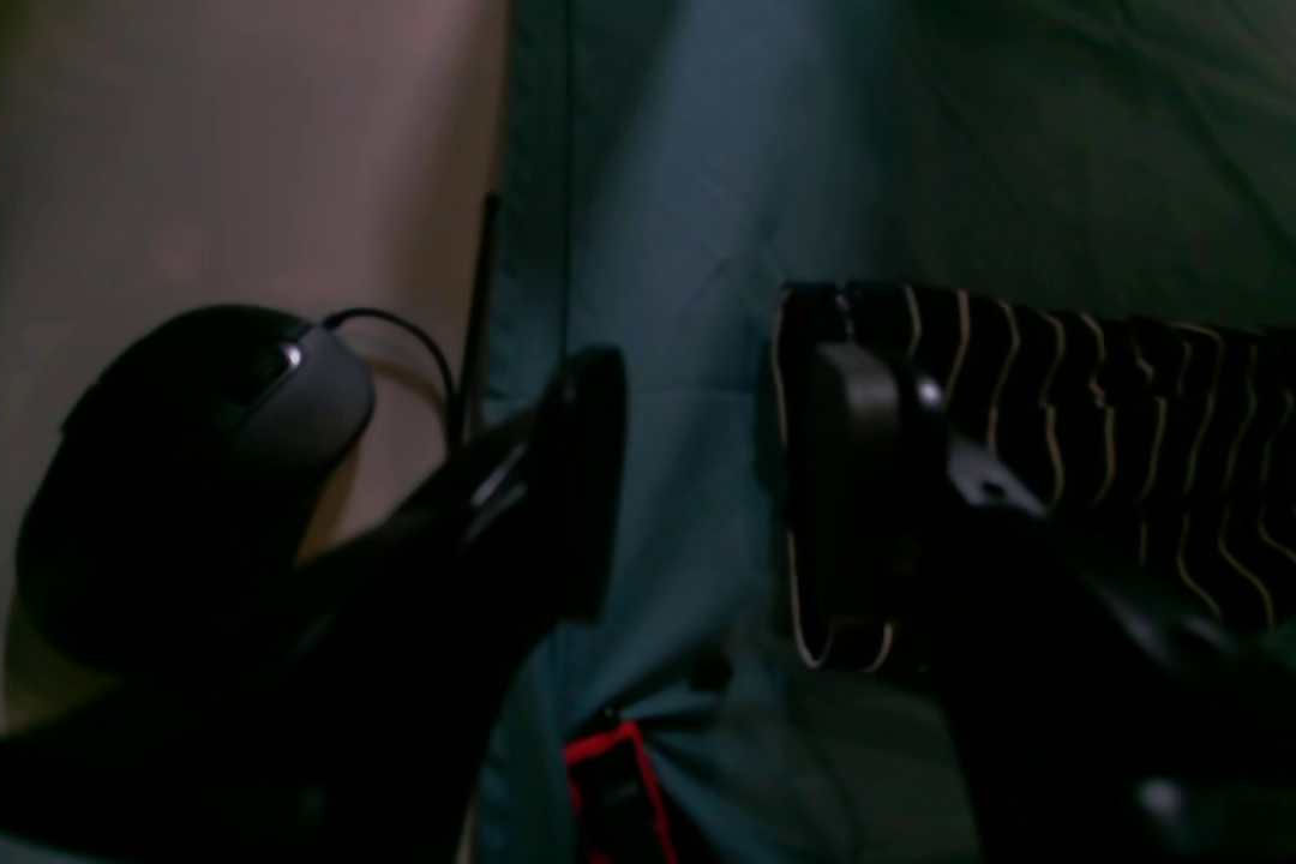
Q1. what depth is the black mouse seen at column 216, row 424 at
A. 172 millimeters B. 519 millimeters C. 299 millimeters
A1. A. 172 millimeters

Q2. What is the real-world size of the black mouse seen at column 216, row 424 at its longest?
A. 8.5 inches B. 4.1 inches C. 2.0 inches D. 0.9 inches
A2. B. 4.1 inches

